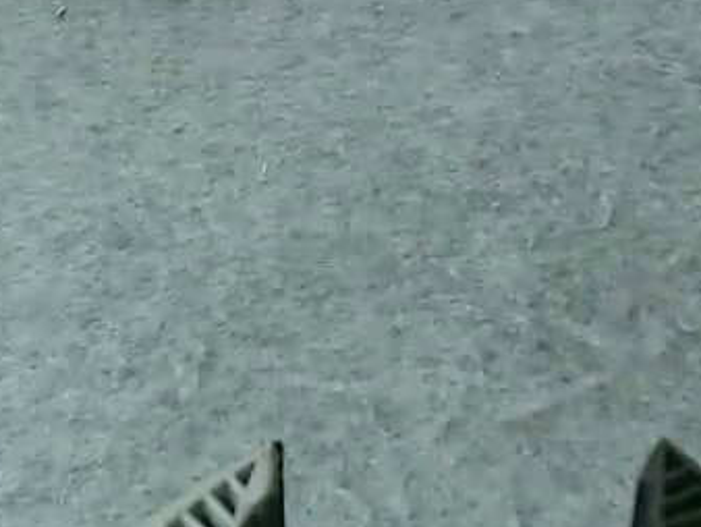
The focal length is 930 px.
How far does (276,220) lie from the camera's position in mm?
292

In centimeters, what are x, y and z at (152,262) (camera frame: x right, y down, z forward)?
(-6.1, 0.0, 28.9)

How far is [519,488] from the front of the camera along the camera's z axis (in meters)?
0.22

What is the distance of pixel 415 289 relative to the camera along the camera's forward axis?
26.5 cm

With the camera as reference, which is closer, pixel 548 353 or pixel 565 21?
pixel 548 353

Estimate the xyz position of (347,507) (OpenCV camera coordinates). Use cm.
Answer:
(-0.1, 5.9, 22.6)

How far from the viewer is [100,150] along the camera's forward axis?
1.072 ft

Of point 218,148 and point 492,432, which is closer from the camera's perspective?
point 492,432

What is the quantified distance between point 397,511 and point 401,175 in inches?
4.52

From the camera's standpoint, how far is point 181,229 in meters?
0.30

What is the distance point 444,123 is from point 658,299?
3.86 inches

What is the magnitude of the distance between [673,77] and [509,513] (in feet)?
0.54

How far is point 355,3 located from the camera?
0.36m

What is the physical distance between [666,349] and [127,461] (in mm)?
143

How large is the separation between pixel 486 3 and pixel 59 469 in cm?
22.2

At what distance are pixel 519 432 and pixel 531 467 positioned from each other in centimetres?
1.0

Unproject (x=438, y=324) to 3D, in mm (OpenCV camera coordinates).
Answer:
(24, 17, 255)

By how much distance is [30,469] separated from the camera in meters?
0.25

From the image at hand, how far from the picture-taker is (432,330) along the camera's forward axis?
0.26 m

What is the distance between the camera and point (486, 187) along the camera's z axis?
0.939 ft

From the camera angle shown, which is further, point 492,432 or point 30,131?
point 30,131
